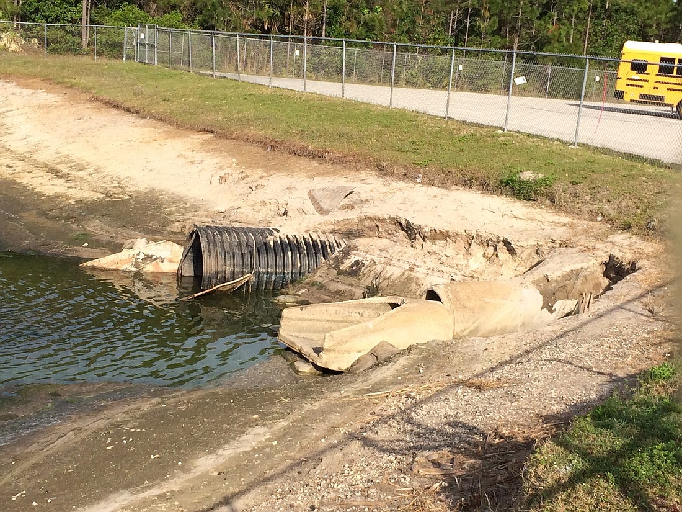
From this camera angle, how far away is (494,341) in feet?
30.0

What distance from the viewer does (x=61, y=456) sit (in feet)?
22.0

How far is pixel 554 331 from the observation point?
9.13 metres

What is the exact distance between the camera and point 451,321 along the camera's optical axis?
31.3 ft

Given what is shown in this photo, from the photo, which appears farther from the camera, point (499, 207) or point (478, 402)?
point (499, 207)

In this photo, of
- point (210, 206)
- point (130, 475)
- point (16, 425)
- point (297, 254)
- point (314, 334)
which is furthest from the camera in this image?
point (210, 206)

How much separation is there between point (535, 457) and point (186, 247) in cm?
881

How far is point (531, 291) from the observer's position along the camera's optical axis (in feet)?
34.4

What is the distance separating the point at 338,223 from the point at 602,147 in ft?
24.0

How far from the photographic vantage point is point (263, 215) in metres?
15.3

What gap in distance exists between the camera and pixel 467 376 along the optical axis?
26.2ft

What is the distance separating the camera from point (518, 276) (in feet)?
38.2

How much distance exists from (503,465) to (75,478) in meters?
3.59

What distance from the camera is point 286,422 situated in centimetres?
715

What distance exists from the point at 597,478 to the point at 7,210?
15.6 m

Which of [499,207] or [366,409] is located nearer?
[366,409]

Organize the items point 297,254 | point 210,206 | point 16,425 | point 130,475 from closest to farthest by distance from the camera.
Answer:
1. point 130,475
2. point 16,425
3. point 297,254
4. point 210,206

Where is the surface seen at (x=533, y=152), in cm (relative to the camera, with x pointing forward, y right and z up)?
(1641, 428, 229)

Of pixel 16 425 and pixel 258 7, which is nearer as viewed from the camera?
pixel 16 425

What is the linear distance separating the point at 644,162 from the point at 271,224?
8055 mm

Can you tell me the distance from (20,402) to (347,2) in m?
43.4

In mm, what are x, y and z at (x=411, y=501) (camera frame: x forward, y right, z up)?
(5453, 520, -1810)

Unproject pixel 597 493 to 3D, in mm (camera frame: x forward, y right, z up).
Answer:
(4832, 1679, -1551)
